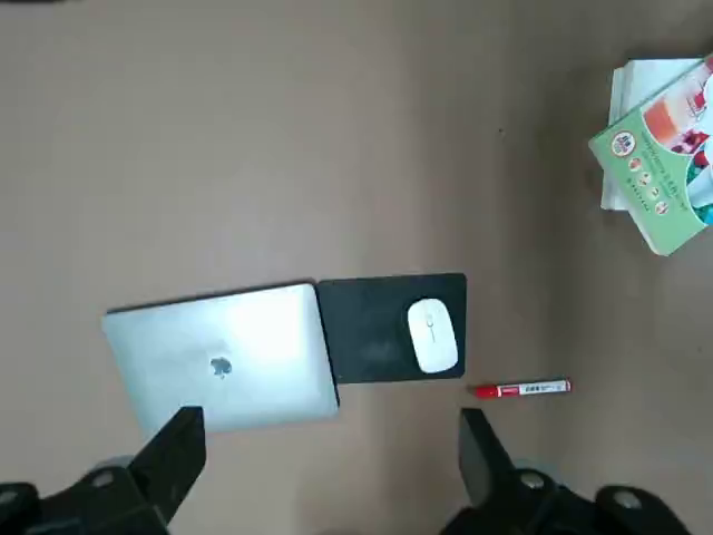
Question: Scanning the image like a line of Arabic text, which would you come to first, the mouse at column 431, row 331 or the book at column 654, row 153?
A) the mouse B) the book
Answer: B

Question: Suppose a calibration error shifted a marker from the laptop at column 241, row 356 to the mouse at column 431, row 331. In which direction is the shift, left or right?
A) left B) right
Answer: B

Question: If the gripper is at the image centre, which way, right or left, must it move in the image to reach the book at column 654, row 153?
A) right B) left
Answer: A

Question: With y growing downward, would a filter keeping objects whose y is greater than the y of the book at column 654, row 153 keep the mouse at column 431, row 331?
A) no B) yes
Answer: B

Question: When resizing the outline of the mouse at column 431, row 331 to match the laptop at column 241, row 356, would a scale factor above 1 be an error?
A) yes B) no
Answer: B

